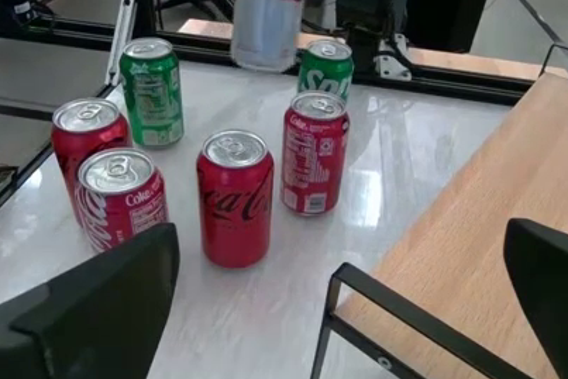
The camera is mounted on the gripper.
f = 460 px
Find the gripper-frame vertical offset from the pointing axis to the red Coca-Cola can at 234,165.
66 mm down
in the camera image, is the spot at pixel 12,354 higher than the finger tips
no
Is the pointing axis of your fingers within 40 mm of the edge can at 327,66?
yes
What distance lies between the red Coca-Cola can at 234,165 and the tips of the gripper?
approximately 259 mm
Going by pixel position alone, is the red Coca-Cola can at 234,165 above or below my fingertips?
above
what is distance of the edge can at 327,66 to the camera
approximately 531 mm
